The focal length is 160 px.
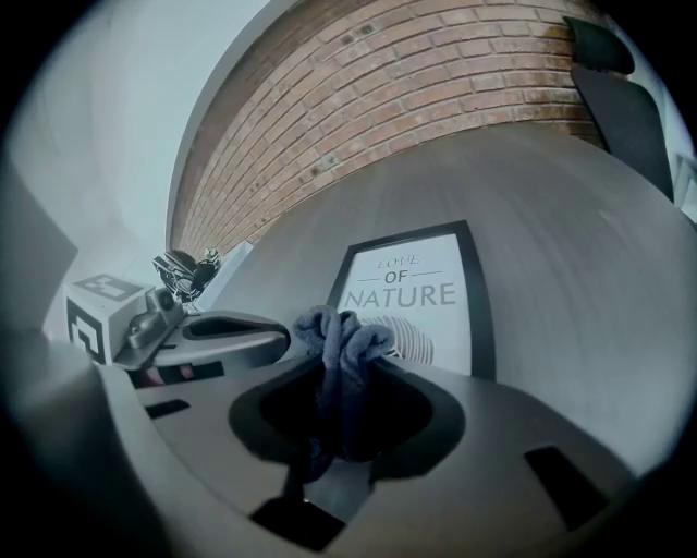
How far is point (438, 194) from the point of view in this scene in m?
0.226

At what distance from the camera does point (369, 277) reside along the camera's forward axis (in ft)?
0.609

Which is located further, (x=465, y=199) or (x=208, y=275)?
(x=208, y=275)

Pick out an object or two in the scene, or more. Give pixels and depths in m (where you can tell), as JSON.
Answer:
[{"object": "bunched blue-grey cloth", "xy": [338, 336], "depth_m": 0.102}, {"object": "brick wall", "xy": [436, 77]}]

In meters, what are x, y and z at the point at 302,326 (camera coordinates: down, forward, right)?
(0.037, 0.117, -0.032)

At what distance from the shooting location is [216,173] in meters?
0.730

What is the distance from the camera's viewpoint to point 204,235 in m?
1.277

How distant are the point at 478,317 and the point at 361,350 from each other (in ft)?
0.291

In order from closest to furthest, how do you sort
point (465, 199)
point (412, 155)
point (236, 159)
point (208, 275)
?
point (465, 199) → point (412, 155) → point (236, 159) → point (208, 275)

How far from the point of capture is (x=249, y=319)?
0.456 feet

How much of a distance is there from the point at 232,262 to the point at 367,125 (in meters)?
1.137

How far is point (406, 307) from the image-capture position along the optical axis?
139mm

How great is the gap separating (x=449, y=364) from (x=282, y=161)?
34.29 inches

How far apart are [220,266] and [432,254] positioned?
132.9 centimetres

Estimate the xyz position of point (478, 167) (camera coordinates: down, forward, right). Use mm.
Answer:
(-199, 216, 241)

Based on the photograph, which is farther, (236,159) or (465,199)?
(236,159)

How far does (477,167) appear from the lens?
21.8cm

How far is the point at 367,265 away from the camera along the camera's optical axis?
0.652 ft
